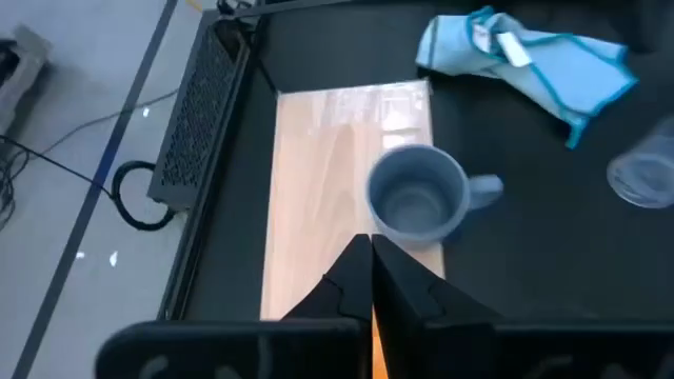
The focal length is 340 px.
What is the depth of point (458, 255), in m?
0.39
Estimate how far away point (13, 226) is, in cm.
153.2
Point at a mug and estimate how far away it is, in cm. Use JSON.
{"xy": [424, 194], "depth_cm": 34.9}
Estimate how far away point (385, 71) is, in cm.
48.4
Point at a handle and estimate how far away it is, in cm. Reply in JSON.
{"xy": [486, 184], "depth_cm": 32.7}
